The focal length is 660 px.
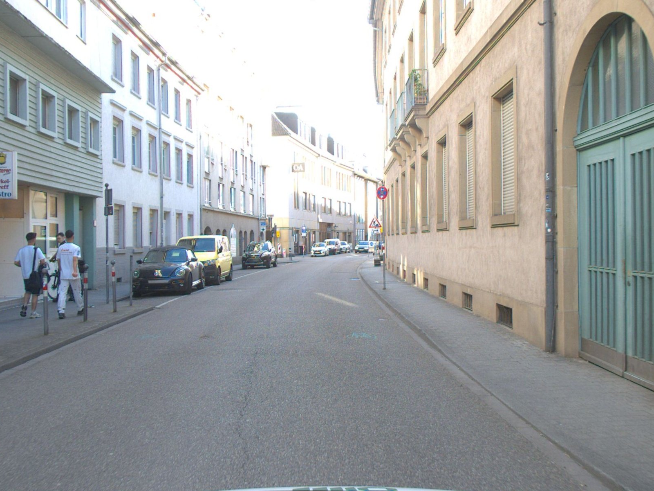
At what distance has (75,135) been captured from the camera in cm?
1980

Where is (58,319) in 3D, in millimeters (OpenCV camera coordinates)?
(-5387, 1418, 13094)

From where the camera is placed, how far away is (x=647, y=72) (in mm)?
7087

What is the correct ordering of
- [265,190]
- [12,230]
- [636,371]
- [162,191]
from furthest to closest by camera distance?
[265,190] > [162,191] > [12,230] > [636,371]

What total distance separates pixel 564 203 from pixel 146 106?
22.8 meters

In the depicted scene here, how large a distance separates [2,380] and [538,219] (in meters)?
7.44

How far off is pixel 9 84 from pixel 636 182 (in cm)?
1342

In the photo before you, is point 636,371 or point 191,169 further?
point 191,169

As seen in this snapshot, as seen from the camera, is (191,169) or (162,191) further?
(191,169)

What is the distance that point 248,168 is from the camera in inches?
2034

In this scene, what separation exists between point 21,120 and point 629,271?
45.3 ft

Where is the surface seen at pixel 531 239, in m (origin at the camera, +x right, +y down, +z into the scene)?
(3.09, -0.09, 10.06)

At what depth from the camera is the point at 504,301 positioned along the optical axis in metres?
11.5

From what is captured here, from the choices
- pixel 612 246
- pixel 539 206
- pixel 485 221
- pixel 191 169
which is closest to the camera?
pixel 612 246

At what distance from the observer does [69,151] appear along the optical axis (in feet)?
62.6

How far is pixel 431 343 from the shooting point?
1042cm

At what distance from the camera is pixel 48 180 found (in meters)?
17.4

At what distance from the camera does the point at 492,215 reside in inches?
480

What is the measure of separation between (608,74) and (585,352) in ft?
11.1

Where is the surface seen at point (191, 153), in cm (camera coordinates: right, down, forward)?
(-738, -476, 3568)

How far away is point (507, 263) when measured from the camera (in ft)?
36.9

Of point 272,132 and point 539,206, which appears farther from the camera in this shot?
point 272,132

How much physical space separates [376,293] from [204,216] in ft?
67.1
